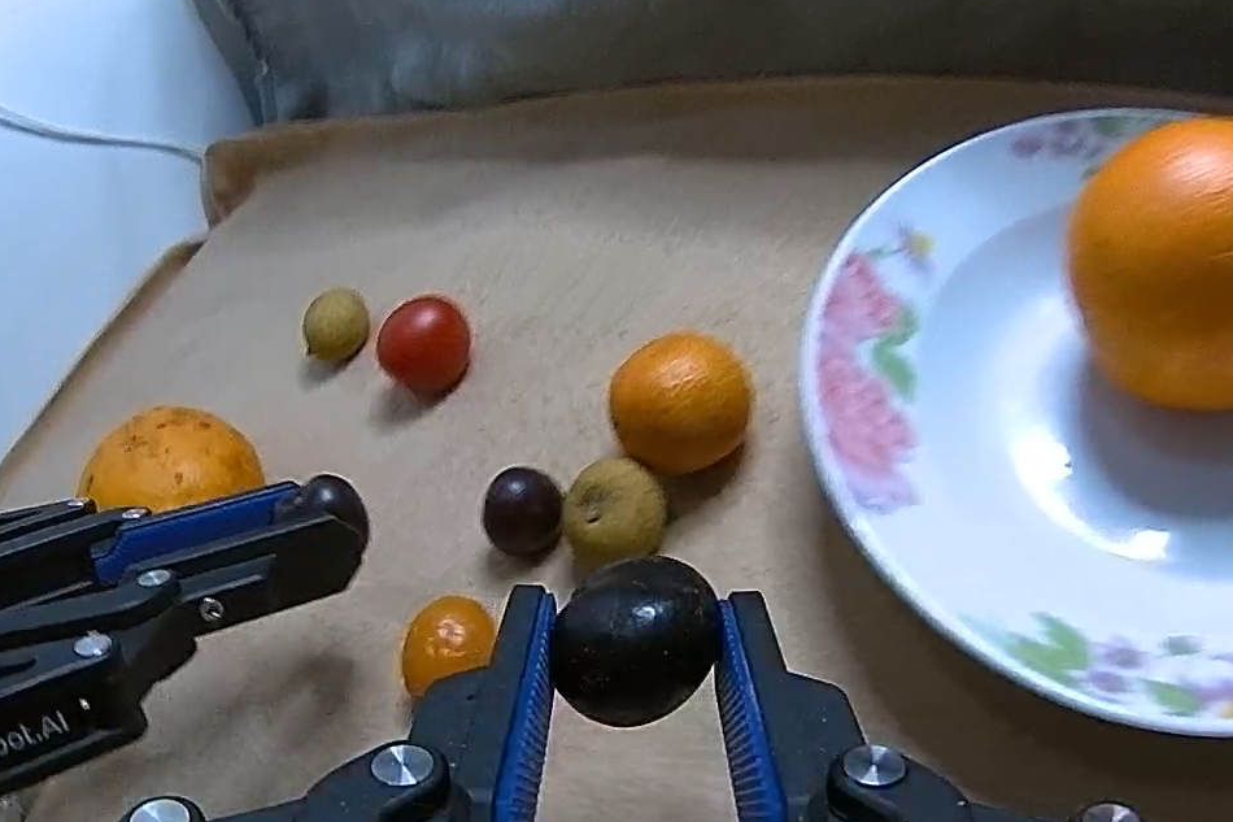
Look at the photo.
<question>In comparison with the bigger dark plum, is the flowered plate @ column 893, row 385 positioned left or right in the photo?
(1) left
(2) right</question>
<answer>2</answer>
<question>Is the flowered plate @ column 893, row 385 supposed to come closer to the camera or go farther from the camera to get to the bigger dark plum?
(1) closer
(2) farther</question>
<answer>1</answer>
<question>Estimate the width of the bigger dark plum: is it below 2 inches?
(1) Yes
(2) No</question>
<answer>1</answer>
